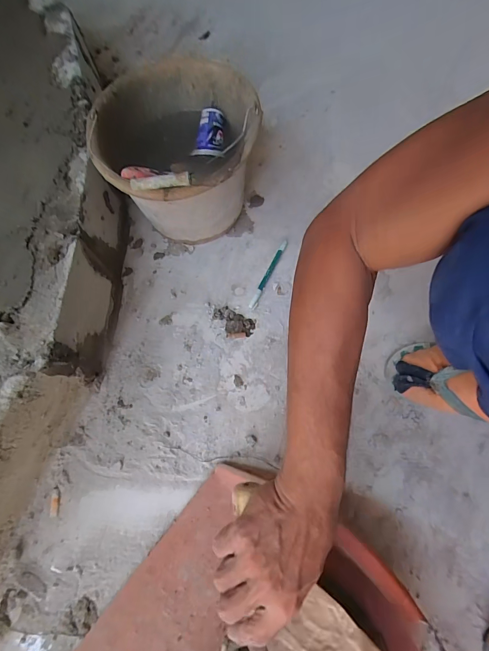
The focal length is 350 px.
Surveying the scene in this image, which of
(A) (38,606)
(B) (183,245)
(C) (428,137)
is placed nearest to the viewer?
(C) (428,137)

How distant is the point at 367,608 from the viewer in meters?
0.41

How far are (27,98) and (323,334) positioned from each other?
0.67 meters

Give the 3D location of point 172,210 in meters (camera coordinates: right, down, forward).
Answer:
(-0.114, -0.181, 0.544)

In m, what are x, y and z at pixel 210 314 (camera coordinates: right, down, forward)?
(-0.060, -0.019, 0.608)

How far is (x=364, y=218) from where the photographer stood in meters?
0.27

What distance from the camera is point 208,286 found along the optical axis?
2.061 ft

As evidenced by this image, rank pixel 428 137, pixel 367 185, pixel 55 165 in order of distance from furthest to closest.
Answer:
pixel 55 165 → pixel 367 185 → pixel 428 137

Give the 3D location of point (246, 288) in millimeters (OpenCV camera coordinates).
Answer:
(3, -68, 628)

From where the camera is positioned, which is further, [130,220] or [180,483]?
[130,220]

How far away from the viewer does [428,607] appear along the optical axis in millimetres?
435

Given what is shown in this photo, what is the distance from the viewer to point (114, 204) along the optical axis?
2.107ft

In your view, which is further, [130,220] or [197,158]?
[130,220]

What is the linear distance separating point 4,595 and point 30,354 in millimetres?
333

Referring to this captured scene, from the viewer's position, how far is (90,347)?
1.778ft

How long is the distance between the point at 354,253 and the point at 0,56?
28.44 inches

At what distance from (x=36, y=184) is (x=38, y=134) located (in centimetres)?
11.1

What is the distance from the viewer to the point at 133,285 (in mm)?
642

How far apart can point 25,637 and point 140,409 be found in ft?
1.02

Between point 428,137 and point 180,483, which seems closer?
point 428,137

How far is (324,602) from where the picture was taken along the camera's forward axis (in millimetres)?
337

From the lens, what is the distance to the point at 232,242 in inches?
26.05

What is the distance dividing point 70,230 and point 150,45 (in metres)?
0.68
